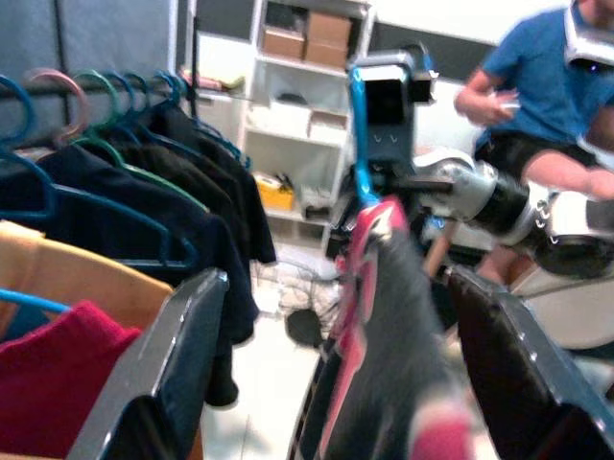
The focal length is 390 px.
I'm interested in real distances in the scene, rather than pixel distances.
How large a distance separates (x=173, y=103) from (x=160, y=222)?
0.322 m

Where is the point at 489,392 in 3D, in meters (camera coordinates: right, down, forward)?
(0.038, 0.036, 0.083)

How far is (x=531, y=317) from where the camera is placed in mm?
79

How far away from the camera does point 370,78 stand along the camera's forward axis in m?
0.270

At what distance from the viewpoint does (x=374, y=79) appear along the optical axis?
0.269 meters

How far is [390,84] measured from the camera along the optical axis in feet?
0.885

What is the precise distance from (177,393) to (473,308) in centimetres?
6.7

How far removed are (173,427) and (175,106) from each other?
65.8cm

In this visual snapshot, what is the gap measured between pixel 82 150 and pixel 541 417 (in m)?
0.424

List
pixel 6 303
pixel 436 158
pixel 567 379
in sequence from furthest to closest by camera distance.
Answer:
pixel 436 158
pixel 6 303
pixel 567 379

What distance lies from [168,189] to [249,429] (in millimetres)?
872

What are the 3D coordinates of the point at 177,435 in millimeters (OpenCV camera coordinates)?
(-25, 39, 72)

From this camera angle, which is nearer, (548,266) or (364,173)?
(364,173)

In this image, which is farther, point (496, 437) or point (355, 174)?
point (355, 174)

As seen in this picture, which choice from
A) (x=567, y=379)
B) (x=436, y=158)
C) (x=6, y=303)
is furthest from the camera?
(x=436, y=158)

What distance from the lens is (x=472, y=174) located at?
1.212ft

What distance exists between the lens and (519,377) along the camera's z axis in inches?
2.85

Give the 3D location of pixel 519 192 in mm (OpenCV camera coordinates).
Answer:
(204, -34, 381)

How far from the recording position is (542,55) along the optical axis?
3.742 feet

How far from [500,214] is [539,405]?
1.154 ft

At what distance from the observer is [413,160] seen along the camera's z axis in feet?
0.990

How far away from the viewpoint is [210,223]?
44.8 cm

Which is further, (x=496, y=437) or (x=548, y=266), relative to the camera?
(x=548, y=266)
